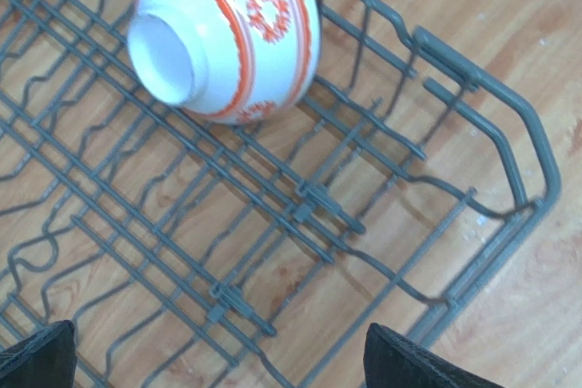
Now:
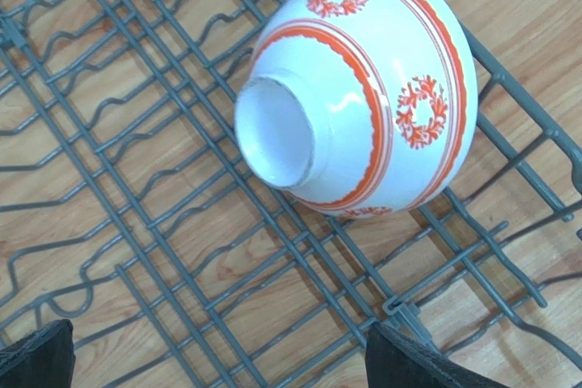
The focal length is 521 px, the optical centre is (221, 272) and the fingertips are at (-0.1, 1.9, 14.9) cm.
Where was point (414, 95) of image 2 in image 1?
out of view
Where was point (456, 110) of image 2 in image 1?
[295, 3]
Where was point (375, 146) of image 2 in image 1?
[240, 48]
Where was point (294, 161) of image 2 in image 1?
[181, 78]
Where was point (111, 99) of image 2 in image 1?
[34, 78]
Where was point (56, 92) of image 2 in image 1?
out of view
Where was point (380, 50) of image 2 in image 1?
out of view
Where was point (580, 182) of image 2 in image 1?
[404, 37]
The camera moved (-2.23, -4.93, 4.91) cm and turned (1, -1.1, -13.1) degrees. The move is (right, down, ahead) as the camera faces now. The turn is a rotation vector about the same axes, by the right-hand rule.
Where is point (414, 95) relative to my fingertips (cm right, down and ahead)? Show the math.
In image 1: out of view, so can't triangulate
Depth by eye ~ 19.2 cm
Right of the camera = (x - centre x) * depth / focal length = (414 - 221) * 19.2 / 521 = 7.1 cm
Down from the camera = (y - centre y) * depth / focal length = (95 - 272) * 19.2 / 521 = -6.5 cm
From the fingertips = (right, down, depth) - fingertips = (7.1, -6.5, 19.2) - (-0.1, 1.9, 14.9) = (7.2, -8.4, 4.3) cm
If I closed now, would that point be between the fingertips? no
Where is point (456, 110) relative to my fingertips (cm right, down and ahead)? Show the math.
In image 1: (295, 3)
Lens distortion: small
With the camera's turn undone = (295, 3) rotated by (-1, 1.1, 13.1) degrees = (362, 38)
Disparity in x = 362 - 456 = -94 px
Pixels from centre = 362 - 221 = 141 px
Depth = (focal length * move right - pixels from centre * move ahead) / disparity = (521 * (-2.23) - 141 * 4.91) / (-94) = (-1161.83 - 692.31) / (-94) = -1854.14 / (-94) = 19.7 cm
Right of the camera = (x - centre x) * depth / focal length = (456 - 221) * 19.7 / 521 = 8.9 cm
Down from the camera = (y - centre y) * depth / focal length = (110 - 272) * 19.7 / 521 = -6.1 cm
From the fingertips = (right, down, depth) - fingertips = (8.9, -6.1, 19.7) - (-0.1, 1.9, 14.9) = (9.0, -8.0, 4.8) cm
If I closed now, would that point be between the fingertips? no
